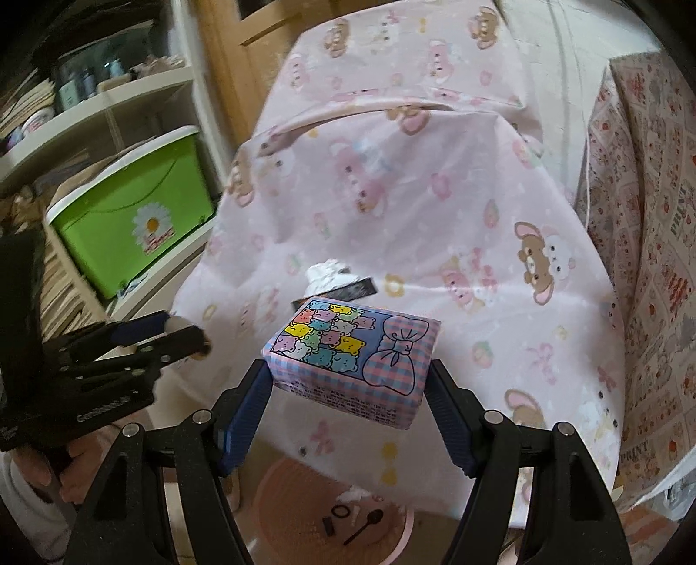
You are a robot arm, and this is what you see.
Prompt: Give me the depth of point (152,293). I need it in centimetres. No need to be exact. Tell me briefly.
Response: Point (152,293) sits 50 centimeters from the camera.

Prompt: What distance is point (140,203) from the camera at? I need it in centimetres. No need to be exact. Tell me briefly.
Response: Point (140,203) appears at a camera distance of 45 centimeters.

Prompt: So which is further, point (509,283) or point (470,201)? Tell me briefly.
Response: Seen from the camera, of point (509,283) and point (470,201) the further one is point (509,283).

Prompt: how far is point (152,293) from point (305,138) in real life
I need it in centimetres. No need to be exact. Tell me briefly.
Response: The distance separating point (305,138) and point (152,293) is roughly 50 centimeters.

